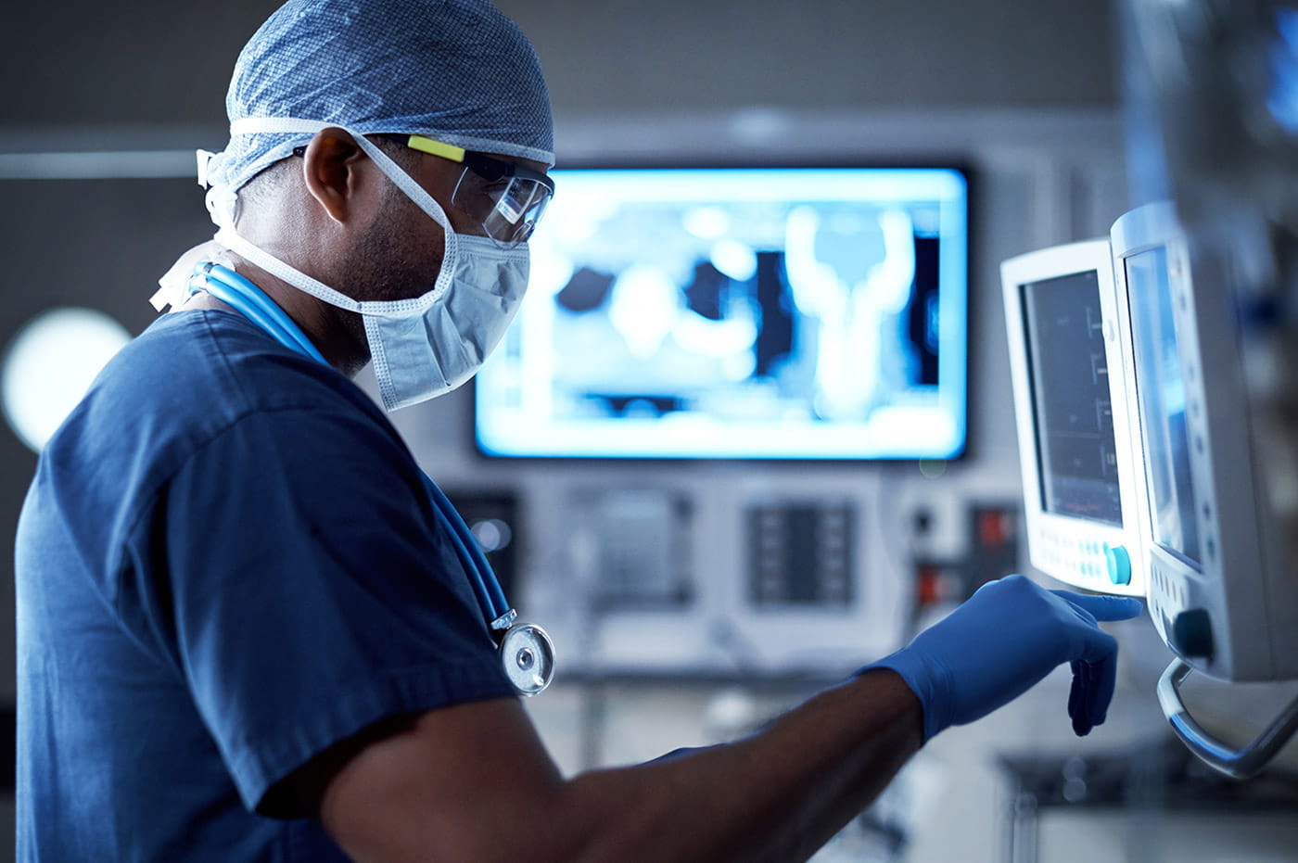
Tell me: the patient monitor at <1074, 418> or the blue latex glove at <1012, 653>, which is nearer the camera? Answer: the blue latex glove
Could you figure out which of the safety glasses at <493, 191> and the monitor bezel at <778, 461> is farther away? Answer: the monitor bezel
